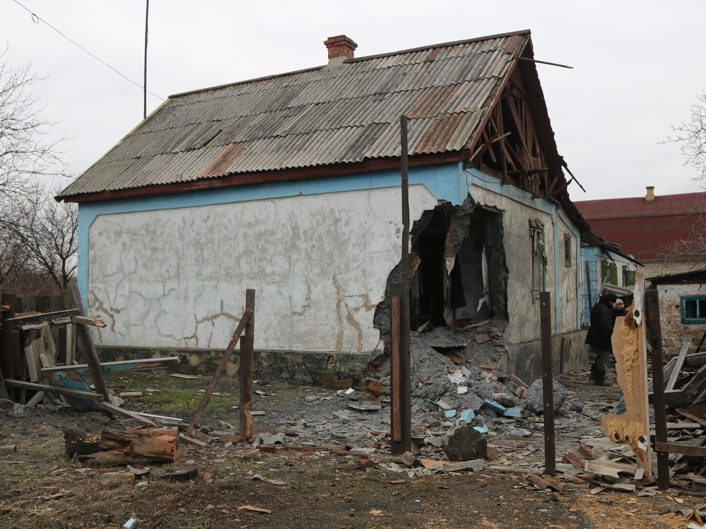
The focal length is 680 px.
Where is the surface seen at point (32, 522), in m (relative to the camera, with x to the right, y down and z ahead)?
(-2.19, 1.77, 4.79)

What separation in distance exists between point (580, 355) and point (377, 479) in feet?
37.8

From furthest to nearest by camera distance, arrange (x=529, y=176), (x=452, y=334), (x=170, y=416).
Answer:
1. (x=529, y=176)
2. (x=452, y=334)
3. (x=170, y=416)

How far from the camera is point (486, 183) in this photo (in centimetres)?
1131

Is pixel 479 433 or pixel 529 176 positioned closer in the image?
pixel 479 433

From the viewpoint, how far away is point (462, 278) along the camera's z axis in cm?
1348

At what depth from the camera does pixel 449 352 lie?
11.1 metres

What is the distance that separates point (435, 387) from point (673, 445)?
475 cm

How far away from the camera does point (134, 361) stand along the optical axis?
29.4 feet

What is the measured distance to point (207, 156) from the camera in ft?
43.3

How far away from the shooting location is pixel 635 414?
5.69 m

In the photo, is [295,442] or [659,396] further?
[295,442]

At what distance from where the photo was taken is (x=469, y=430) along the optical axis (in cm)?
679

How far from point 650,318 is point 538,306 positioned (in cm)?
862

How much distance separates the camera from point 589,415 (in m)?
9.44

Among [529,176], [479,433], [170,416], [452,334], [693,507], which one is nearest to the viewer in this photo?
[693,507]

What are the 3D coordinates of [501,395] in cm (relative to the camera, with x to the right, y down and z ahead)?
(213, 187, 965)

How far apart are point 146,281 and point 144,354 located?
1.41 meters

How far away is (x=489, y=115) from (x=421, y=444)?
5.80 meters

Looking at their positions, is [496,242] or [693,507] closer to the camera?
[693,507]

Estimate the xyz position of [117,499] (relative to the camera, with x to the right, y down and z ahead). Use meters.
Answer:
(-1.77, 1.77, 5.23)

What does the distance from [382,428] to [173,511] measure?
395cm

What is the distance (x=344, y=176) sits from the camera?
11.1 metres
